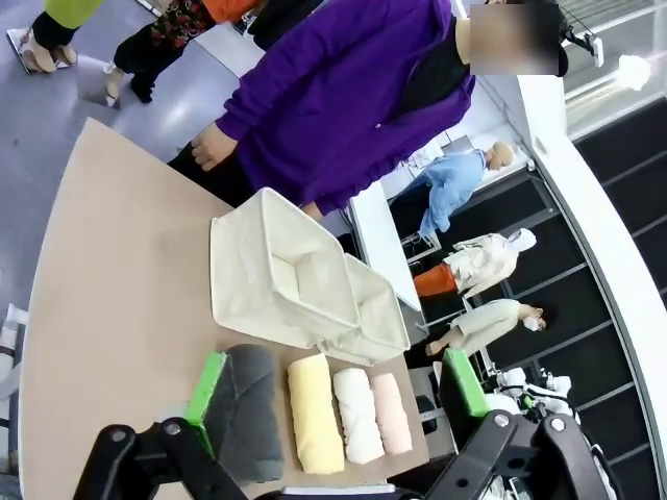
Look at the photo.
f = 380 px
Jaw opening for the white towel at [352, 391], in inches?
2.7 inches
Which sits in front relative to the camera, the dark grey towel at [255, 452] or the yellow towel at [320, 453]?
the dark grey towel
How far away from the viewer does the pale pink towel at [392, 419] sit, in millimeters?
882 millimeters
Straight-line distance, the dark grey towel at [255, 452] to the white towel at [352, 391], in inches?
14.0 inches
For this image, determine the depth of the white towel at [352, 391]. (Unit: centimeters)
77.6 centimeters
